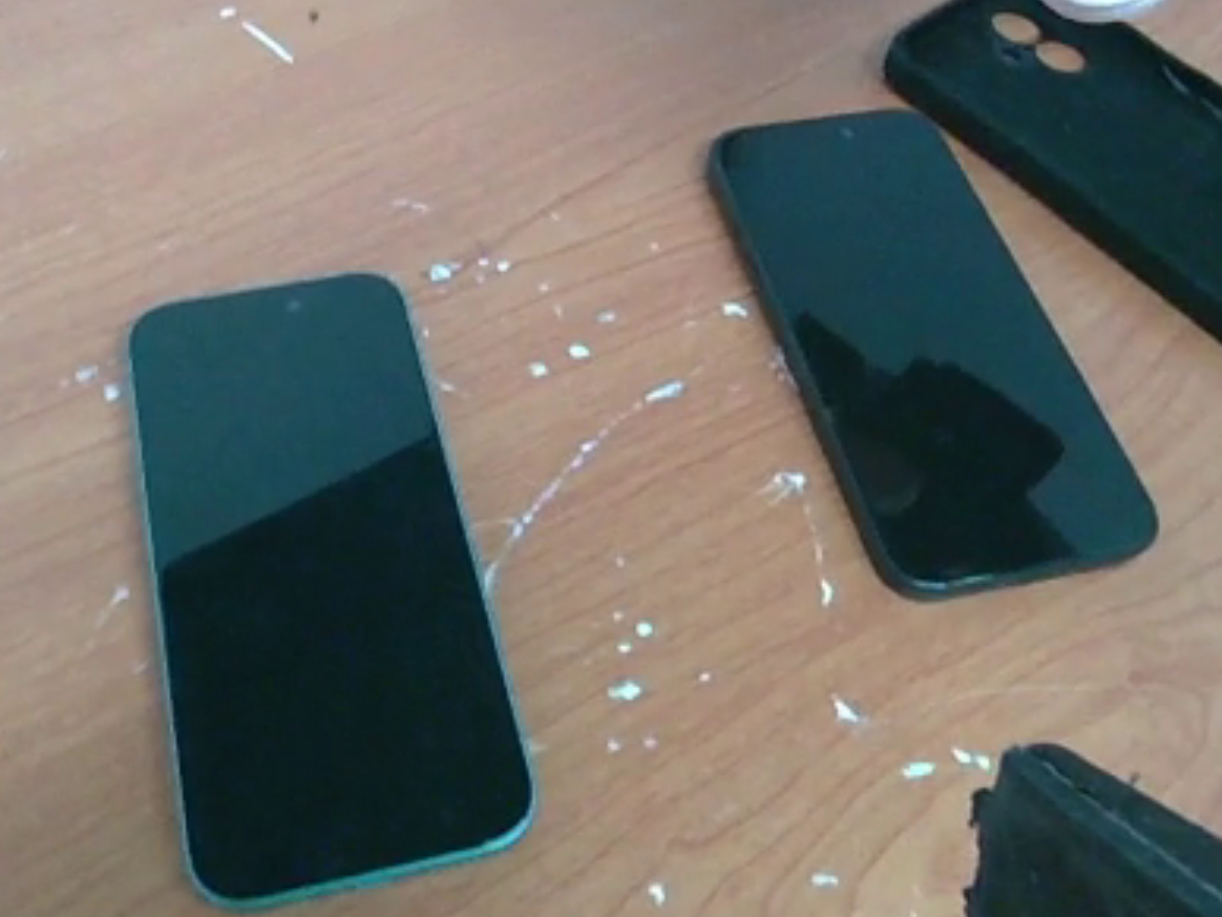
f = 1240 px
How wide is the phone at (348, 748), so I know how far to open the claw? I need it in centimeters.
Answer:
7.0
